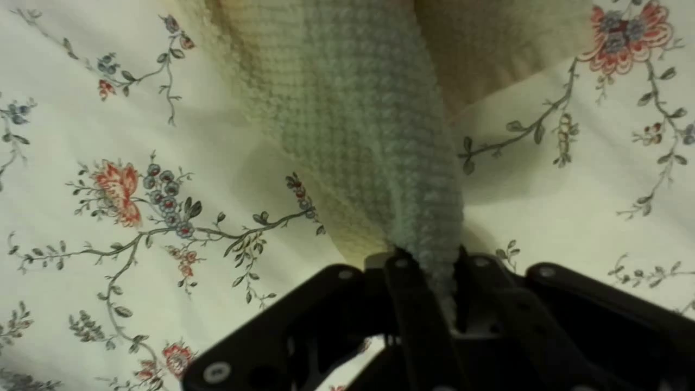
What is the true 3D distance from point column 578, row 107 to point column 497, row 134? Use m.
0.038 m

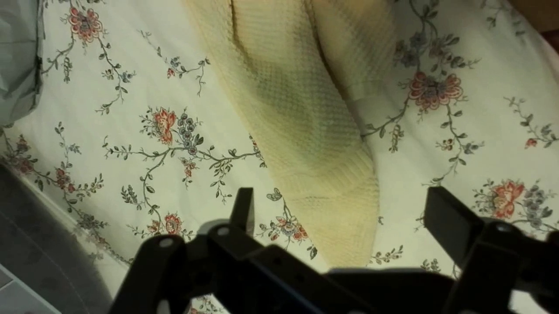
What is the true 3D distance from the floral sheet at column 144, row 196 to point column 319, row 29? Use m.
0.254 m

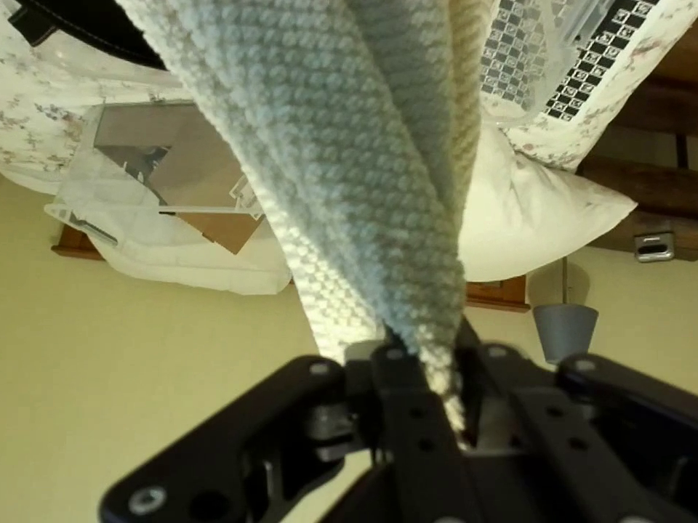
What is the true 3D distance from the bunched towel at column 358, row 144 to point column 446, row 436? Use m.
0.076 m

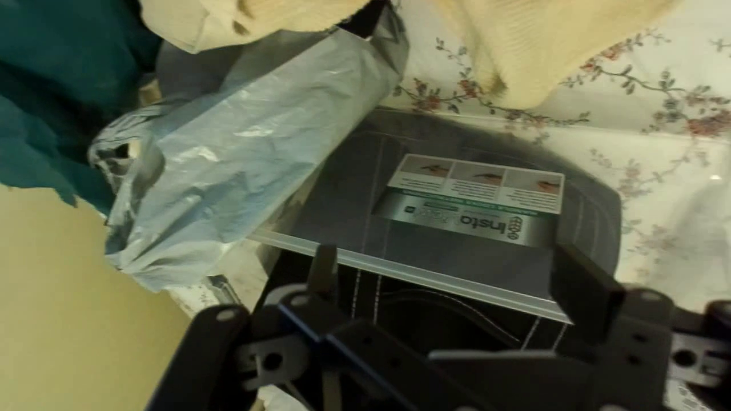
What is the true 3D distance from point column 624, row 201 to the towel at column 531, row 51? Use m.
0.224 m

